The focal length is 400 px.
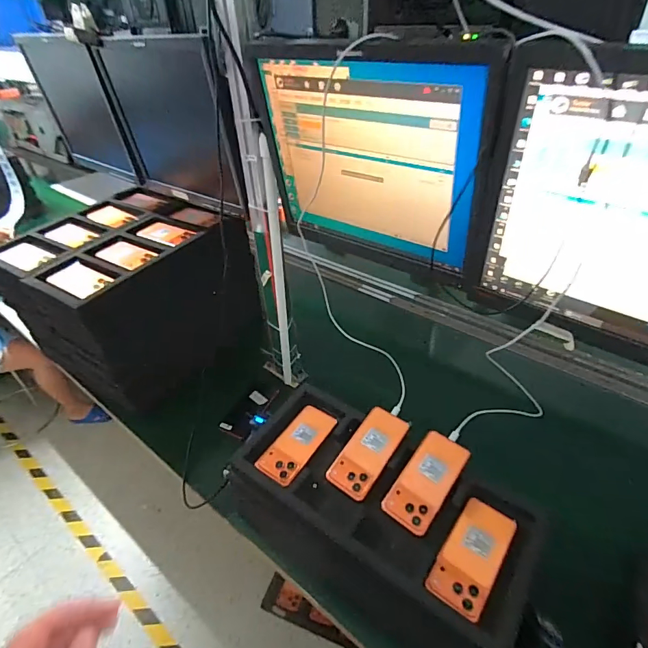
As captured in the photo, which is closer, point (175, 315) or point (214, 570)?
point (175, 315)

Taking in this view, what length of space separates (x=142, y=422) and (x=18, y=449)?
1259 millimetres

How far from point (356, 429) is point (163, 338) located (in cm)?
47.0

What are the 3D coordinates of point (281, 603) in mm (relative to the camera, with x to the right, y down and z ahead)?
(-132, 865, 1251)

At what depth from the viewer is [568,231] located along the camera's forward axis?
1.497 ft

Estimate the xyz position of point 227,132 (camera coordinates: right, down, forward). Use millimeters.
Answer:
(-171, -338, 714)

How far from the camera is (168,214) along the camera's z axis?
3.654 feet

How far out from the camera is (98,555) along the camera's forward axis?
1.42 m

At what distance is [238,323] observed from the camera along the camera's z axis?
1.00m

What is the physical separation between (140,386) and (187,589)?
0.84 m

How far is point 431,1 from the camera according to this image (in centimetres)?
51.4

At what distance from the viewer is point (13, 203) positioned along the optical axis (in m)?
1.75

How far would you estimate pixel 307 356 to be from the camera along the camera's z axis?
104.2cm

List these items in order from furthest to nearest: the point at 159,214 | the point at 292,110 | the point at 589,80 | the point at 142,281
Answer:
the point at 159,214, the point at 142,281, the point at 292,110, the point at 589,80

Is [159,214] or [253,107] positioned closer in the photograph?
[253,107]

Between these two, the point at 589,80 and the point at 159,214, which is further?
the point at 159,214

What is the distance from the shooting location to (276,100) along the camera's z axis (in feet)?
1.98

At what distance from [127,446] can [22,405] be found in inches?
24.50

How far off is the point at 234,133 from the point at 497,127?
45.8 cm

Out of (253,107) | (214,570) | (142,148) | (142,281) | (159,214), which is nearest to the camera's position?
(253,107)

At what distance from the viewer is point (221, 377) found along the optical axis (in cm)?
95.8

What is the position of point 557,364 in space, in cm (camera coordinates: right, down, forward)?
(65.8, 11.5, 114.2)

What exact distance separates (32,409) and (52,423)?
0.13 metres
